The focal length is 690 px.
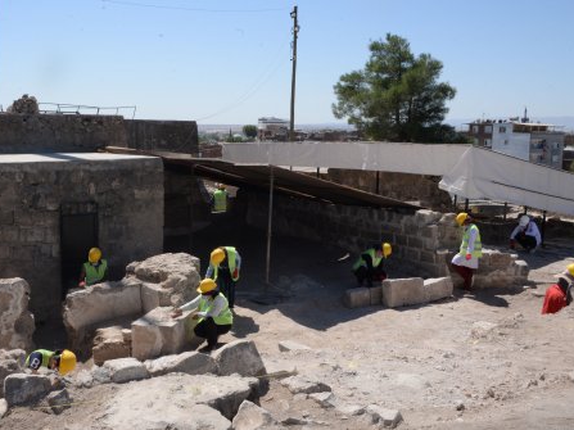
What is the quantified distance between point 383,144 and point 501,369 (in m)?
9.59

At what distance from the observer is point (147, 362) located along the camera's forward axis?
5869mm

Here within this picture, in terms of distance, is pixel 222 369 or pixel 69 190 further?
pixel 69 190

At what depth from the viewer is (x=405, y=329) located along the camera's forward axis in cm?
919

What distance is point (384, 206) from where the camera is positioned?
12196mm

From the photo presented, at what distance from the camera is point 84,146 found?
1282 centimetres

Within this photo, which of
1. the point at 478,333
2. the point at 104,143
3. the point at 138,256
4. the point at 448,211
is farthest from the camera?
the point at 448,211

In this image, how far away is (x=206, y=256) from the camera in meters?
13.7

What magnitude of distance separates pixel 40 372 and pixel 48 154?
662 centimetres

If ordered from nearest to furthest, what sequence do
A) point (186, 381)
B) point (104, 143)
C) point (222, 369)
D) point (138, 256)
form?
1. point (186, 381)
2. point (222, 369)
3. point (138, 256)
4. point (104, 143)

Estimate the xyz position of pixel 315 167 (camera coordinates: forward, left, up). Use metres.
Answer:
(18.42, -0.74, 1.26)

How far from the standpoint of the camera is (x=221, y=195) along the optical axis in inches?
778

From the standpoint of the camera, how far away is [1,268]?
9709 millimetres

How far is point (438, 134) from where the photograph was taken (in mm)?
29593

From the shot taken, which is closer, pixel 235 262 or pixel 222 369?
pixel 222 369

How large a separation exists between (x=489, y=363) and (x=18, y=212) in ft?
21.6

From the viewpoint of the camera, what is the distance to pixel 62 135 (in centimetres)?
1254

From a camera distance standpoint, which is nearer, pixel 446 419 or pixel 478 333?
pixel 446 419

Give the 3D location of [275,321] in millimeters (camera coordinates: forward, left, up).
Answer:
(9498, 161, -1462)

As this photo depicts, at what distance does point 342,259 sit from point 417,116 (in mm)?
18013

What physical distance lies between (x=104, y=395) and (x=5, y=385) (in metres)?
0.68

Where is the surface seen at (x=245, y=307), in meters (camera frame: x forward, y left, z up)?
(10.15, 0.61, -1.36)

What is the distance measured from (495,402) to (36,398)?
3.77 meters
